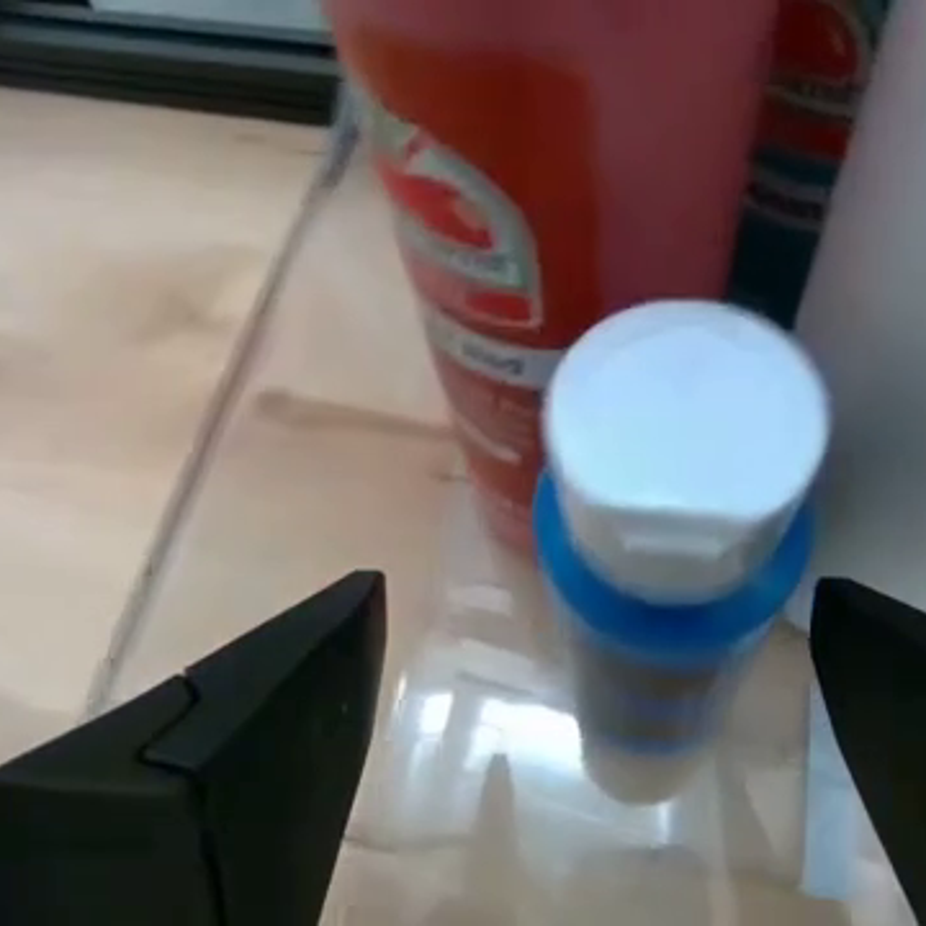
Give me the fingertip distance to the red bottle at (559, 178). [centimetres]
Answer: Around 5.4 centimetres.
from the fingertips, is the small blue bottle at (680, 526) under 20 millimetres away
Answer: No.
